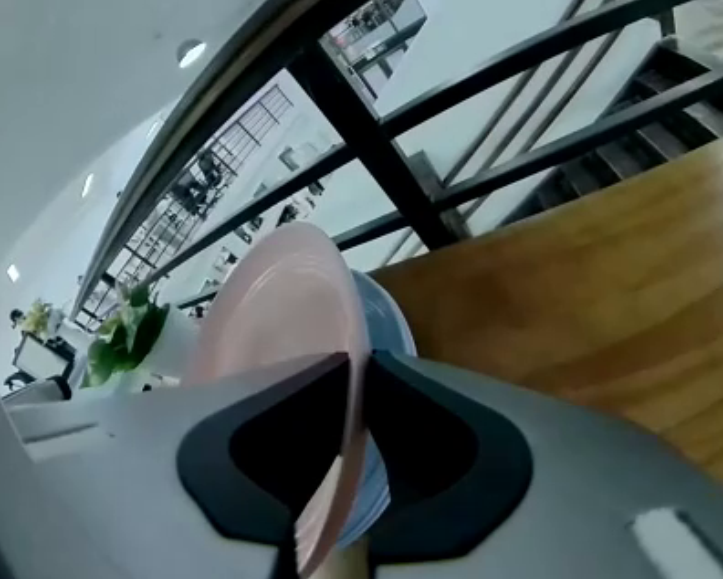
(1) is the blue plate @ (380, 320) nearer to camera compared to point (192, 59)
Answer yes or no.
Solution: Yes
